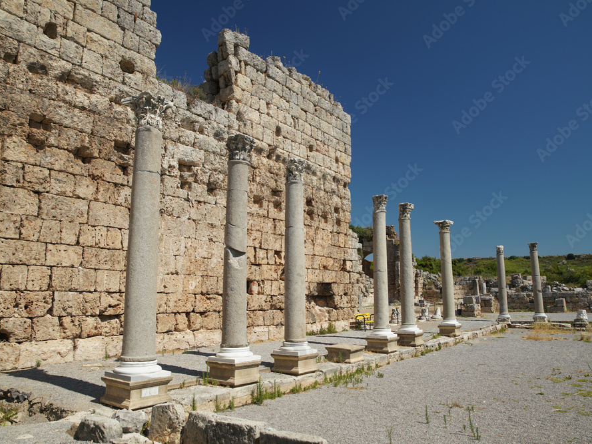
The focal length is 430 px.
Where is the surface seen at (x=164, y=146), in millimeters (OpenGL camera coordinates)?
(-3031, 1742, -10069)

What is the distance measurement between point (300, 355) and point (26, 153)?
19.7 feet

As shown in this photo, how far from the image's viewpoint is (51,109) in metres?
8.23

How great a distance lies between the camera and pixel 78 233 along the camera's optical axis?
8.27 meters

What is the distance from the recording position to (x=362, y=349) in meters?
8.68

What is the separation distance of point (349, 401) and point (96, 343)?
16.6ft

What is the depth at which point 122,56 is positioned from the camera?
31.1 feet

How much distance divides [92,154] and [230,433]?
672 centimetres

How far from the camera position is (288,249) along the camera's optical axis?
819cm

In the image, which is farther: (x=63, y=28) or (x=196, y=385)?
(x=63, y=28)

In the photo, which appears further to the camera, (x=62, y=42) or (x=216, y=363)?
(x=62, y=42)

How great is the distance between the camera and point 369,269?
35.0 meters

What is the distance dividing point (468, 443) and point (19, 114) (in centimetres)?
862

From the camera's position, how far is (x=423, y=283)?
1337 inches

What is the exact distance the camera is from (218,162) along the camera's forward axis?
11.1 metres

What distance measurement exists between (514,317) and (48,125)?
22.1 metres

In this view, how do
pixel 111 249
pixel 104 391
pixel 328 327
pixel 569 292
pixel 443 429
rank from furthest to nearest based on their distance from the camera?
pixel 569 292 → pixel 328 327 → pixel 111 249 → pixel 104 391 → pixel 443 429

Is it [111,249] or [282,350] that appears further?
[111,249]

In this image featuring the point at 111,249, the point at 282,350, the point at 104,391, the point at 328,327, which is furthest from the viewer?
the point at 328,327

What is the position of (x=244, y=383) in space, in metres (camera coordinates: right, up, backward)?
(-0.74, -2.31, -6.20)

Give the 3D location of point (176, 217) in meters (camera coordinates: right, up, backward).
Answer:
(-2.73, 0.11, -9.99)

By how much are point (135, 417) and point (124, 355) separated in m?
1.10

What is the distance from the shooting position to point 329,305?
1412 cm
